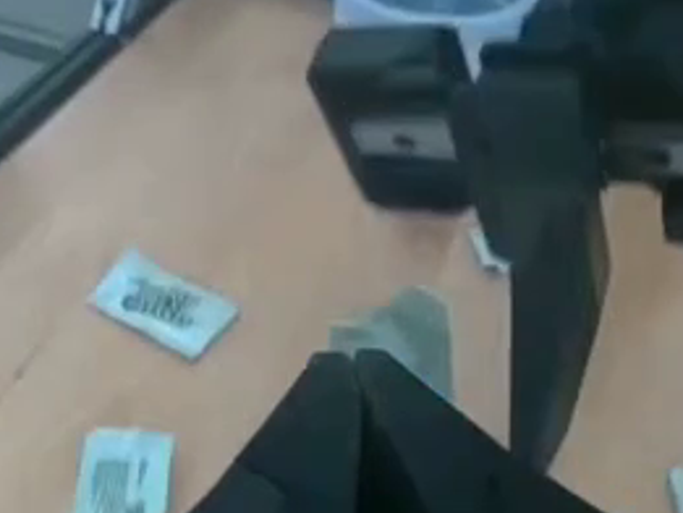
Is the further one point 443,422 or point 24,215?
point 24,215

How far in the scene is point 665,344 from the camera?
14.94 inches

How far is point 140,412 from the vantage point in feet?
1.088

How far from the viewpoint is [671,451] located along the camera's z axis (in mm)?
340

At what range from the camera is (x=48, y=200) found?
1.375ft

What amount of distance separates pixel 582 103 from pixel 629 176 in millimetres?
28

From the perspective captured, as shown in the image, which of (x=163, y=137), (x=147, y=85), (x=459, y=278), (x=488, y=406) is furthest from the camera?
(x=147, y=85)

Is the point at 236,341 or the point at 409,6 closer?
the point at 236,341

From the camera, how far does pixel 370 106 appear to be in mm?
213

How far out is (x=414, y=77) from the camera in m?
0.199

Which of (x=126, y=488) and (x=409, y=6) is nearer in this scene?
(x=126, y=488)

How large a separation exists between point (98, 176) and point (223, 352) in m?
0.137

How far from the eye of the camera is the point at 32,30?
194.0cm

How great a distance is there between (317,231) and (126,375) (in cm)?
12.0

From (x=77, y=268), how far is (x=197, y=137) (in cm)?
11.3

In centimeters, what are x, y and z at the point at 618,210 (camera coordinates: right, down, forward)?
(13.7, -2.3, 44.1)

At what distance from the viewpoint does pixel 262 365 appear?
0.354 metres

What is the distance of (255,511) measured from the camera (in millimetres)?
65

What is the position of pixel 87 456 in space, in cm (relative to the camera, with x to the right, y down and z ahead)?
(-9.6, 7.6, 31.3)

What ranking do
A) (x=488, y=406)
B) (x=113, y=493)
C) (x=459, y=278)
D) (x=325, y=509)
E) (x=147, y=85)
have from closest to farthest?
1. (x=325, y=509)
2. (x=113, y=493)
3. (x=488, y=406)
4. (x=459, y=278)
5. (x=147, y=85)

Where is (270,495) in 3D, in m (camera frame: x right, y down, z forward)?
(-0.006, 0.019, 0.068)

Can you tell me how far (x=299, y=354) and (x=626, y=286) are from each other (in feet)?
0.513

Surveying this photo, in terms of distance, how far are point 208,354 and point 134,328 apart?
3.5 centimetres
